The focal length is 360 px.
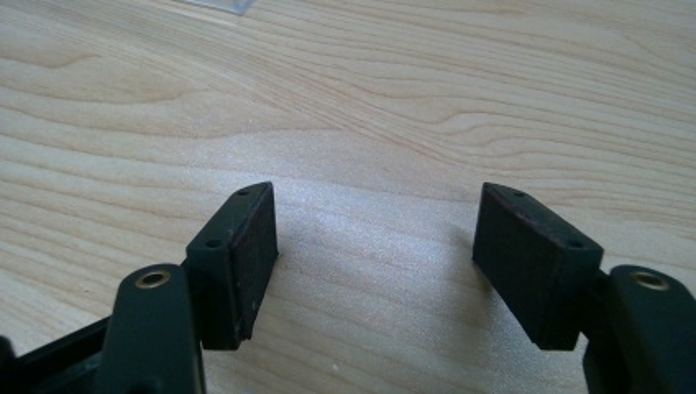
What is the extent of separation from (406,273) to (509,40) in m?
0.120

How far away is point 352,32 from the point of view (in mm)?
159

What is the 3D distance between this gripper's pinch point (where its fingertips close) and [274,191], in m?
0.035

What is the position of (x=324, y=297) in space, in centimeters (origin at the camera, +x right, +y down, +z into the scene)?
(-0.7, 2.9, 10.3)

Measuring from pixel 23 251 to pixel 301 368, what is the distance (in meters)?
0.092

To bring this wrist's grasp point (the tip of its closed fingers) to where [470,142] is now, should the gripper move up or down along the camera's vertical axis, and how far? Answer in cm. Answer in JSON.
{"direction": "up", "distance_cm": 2.7}

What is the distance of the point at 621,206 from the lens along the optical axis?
0.120 meters

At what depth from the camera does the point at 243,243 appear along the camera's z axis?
7.1 centimetres

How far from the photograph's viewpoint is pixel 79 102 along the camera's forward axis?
13.6 cm

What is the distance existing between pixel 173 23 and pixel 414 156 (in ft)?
0.409

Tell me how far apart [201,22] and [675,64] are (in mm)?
210

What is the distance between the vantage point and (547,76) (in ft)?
0.487

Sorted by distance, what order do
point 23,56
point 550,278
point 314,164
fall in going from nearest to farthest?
point 550,278, point 314,164, point 23,56

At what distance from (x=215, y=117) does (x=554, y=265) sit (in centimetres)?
11.9

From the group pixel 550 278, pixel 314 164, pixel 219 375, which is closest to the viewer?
pixel 550 278

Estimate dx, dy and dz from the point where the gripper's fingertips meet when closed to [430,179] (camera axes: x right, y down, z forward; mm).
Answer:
(20, -12, 11)

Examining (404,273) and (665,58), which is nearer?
(404,273)

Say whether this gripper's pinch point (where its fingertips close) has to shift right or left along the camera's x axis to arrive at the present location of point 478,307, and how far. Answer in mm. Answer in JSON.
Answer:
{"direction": "right", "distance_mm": 29}

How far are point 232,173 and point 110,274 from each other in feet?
0.154

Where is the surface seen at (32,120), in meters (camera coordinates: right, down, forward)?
(-0.117, -0.028, 0.132)

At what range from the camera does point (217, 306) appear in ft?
0.218

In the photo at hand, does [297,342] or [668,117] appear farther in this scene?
[668,117]

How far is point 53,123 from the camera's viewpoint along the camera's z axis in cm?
13.1

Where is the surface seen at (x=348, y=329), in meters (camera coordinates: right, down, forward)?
(0.000, 0.037, 0.099)

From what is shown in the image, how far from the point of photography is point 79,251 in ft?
0.355

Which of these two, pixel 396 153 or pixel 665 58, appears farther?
pixel 665 58

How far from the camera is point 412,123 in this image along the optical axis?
0.442 feet
